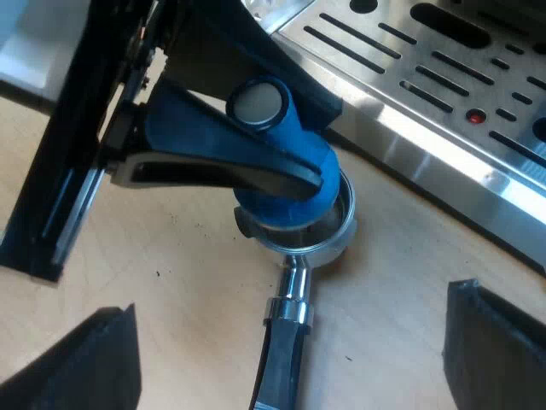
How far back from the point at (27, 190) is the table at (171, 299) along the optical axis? by 16.3 centimeters
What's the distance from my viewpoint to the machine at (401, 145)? It's roughly 30.5 centimeters from the lens.
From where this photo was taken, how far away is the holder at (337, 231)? I'd say 26.4 centimeters.
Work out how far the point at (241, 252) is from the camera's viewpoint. Around 33.3 centimeters.
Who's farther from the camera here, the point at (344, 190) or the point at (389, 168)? The point at (389, 168) is further.
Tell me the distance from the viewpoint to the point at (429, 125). Maybe 29.7 centimeters.
